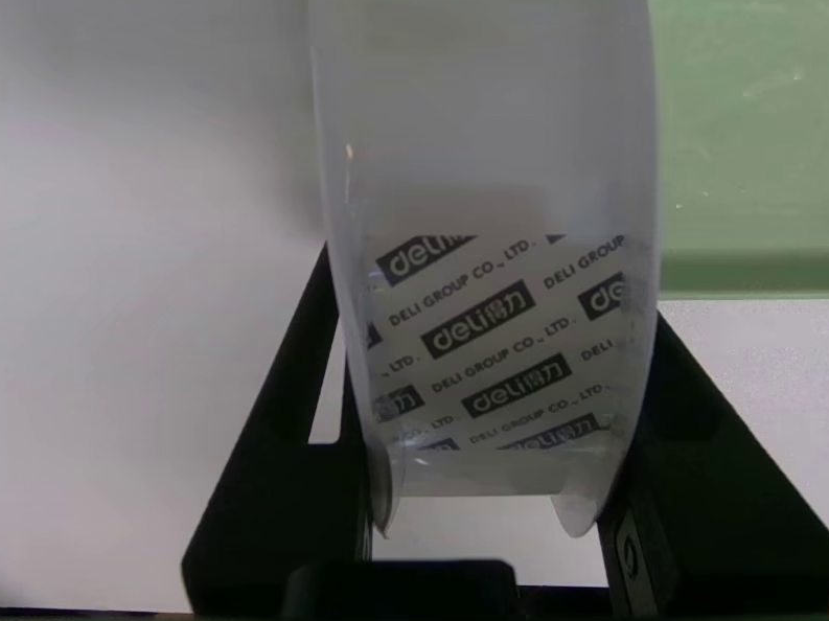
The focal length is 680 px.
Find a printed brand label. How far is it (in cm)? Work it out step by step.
Position in the image: (550, 368)
Edges: (466, 410), (566, 363)
Apparent size = √((566 - 466)² + (410 - 363)²) = 110 px
Real size ≈ 1.3 cm
Depth = focal length · real size / apparent size = 680 · 1.3 / 110 = 8.0 cm
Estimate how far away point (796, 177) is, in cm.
17.0
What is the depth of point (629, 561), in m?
0.081
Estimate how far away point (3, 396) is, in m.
0.227
